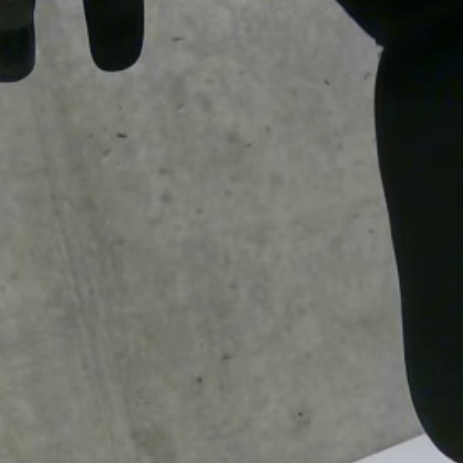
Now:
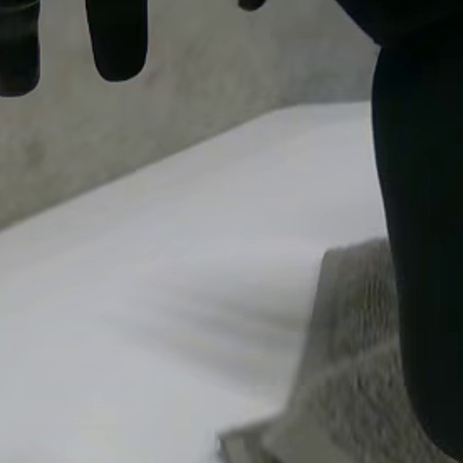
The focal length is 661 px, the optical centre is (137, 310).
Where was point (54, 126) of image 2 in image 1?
[324, 392]
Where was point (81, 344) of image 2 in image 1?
out of view
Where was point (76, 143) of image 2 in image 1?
[345, 410]
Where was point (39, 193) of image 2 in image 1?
[302, 461]
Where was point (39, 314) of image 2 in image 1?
out of view
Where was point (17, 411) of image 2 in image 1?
out of view
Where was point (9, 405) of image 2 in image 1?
out of view
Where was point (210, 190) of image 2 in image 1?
out of view
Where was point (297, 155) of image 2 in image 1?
out of view
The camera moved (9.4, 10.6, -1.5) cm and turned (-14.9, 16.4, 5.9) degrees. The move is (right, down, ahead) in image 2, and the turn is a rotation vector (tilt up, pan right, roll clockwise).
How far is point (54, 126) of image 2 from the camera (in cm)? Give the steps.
Same point in image 1: (324, 392)
Lens distortion: small
Corrected for the turn = (324, 392) rotated by (14.9, -16.4, -5.9) degrees = (128, 209)
Shift in y = 209 − 126 = 83 px
Pixels from centre = 209 − 310 = -101 px
Depth = (focal length × move down − pixels from centre × move ahead) / shift = (661 × 10.6 − (-101) × (-1.5)) / 83 = (7006.6 − 151.5) / 83 = 6855.1 / 83 = 82.6 cm
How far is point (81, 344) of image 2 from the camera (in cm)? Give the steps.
Same point in image 1: out of view, so can't triangulate
Depth ≈ 47.0 cm
